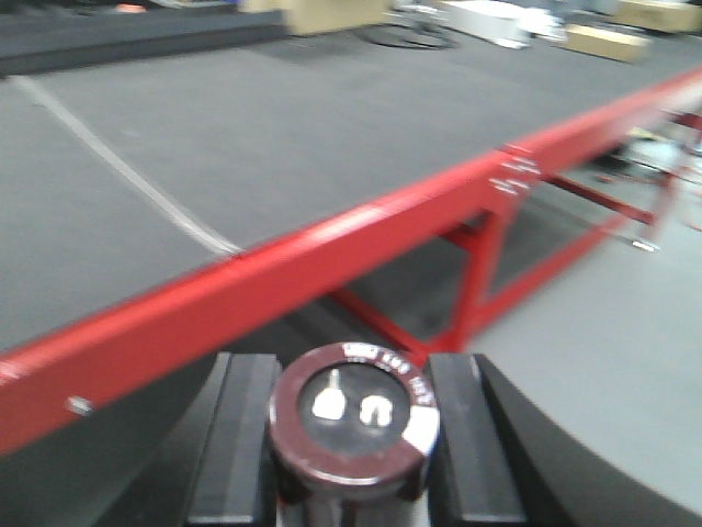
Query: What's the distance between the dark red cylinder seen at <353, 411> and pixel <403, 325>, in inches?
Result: 63 inches
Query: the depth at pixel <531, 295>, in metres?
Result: 1.84 metres
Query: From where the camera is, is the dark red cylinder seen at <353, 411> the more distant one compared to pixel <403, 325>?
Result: No
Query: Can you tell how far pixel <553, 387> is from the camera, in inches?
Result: 59 inches
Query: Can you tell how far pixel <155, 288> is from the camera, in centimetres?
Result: 63 centimetres
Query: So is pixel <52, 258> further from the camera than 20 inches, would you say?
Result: Yes
